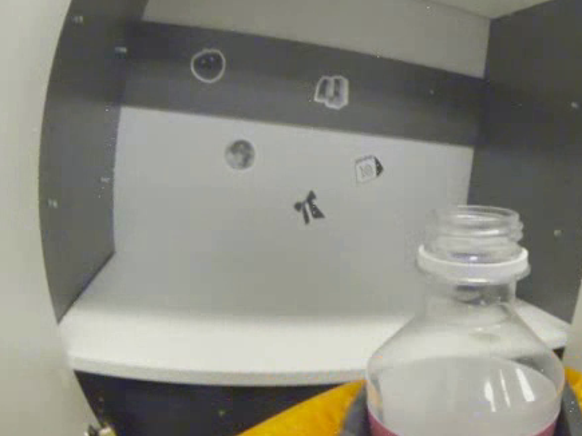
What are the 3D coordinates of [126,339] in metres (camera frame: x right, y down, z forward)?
(-0.159, 0.124, 0.360)

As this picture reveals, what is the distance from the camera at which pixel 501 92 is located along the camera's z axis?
523mm

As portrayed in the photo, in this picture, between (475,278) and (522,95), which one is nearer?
(475,278)

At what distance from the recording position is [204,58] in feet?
1.686

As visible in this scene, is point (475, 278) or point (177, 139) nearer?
point (475, 278)

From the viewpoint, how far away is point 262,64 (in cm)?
52.4

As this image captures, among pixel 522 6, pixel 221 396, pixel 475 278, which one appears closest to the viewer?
pixel 475 278

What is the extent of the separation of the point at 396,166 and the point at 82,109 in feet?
1.365

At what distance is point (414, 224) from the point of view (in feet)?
2.003

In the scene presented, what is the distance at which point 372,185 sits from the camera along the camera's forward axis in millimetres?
586

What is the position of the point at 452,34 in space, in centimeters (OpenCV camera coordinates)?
(21.7, -30.0, 52.6)

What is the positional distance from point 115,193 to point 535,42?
0.596 meters

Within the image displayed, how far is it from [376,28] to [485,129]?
232 mm

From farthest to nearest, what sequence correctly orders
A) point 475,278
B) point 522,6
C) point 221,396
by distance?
point 221,396 → point 522,6 → point 475,278

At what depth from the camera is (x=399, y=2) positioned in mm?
502

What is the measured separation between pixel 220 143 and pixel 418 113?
10.95 inches

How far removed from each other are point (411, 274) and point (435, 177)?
0.576 ft

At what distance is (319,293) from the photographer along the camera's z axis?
0.622 m

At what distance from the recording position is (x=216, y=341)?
1.263 feet

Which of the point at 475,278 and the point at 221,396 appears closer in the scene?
the point at 475,278

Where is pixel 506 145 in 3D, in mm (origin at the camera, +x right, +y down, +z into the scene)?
(287, -110, 514)

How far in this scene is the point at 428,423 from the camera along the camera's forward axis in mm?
93

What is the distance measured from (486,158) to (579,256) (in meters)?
0.236
